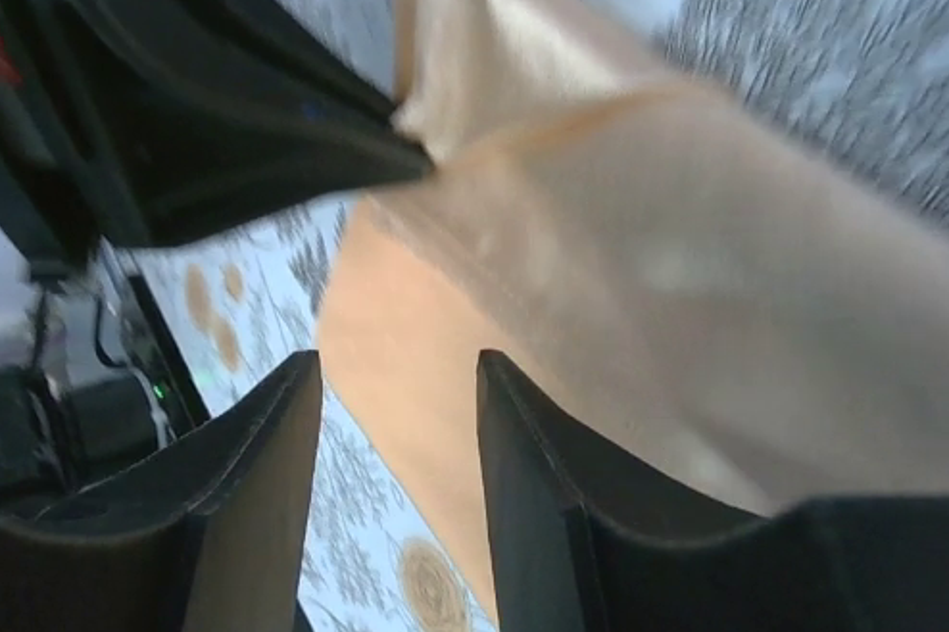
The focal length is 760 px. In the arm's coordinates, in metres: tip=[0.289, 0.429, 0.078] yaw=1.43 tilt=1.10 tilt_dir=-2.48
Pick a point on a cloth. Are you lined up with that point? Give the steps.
Cloth: at (742, 316)
Spot straight below the gripper: (590, 323)
Error right in the picture ≈ 0.037 m
Error up in the picture ≈ 0.009 m
Picture right, in the arm's axes = (cos(yaw), sin(yaw)) = (cos(1.43), sin(1.43)) = (0.140, 0.990)
Picture up, in the arm's axes = (-sin(yaw), cos(yaw)) = (-0.990, 0.140)
Move = error right × picture right + error up × picture up = 0.037 × (0.140, 0.990) + 0.009 × (-0.990, 0.140) = (-0.004, 0.038) m
Goal = tip + move = (0.289, 0.429) + (-0.004, 0.038) = (0.285, 0.467) m
Length of the move = √((-0.004)² + 0.038²) = 0.038 m
Lined up (within 0.02 m)? 0.038 ≥ 0.02, so no
